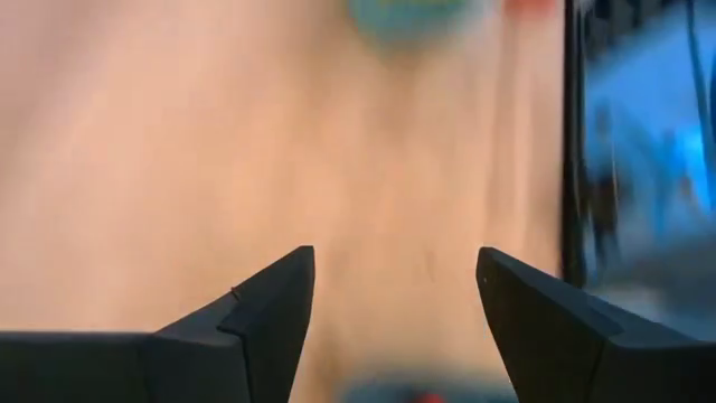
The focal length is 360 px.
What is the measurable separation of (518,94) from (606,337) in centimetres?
47.9

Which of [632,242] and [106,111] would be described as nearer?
[106,111]

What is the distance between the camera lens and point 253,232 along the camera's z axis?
1.068 feet

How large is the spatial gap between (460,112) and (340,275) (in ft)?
0.808

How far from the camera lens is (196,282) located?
30.1 centimetres

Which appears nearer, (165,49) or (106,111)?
(106,111)

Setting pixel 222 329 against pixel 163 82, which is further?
pixel 163 82

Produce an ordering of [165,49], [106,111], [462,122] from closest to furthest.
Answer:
[106,111]
[165,49]
[462,122]

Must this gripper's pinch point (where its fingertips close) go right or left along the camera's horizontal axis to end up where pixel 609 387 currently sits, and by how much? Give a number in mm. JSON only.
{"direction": "right", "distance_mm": 28}

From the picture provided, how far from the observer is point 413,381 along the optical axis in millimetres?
334

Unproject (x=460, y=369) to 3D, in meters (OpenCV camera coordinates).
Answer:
(0.096, 0.161, 0.351)

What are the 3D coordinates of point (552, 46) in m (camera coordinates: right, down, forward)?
(0.280, -0.232, 0.526)

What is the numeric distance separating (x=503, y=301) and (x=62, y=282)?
1.060ft

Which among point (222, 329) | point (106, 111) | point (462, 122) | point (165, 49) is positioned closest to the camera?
point (222, 329)

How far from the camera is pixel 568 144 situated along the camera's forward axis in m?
0.481

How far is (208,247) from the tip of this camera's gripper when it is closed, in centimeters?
24.7

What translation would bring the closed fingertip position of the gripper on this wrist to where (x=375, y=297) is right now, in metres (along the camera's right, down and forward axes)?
(0.003, 0.069, 0.235)

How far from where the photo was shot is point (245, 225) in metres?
0.325

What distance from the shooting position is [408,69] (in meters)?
0.430

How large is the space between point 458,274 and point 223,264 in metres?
0.232

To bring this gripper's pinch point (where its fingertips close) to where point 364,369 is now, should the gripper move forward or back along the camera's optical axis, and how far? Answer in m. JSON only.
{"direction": "forward", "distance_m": 0.214}

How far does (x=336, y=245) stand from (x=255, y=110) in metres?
0.155

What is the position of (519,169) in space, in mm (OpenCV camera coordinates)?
(194, -43, 443)

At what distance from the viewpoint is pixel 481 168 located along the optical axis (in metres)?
0.425

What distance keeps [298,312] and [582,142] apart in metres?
0.522

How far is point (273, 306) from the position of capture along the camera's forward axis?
0.073 m

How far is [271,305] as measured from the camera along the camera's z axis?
72 mm
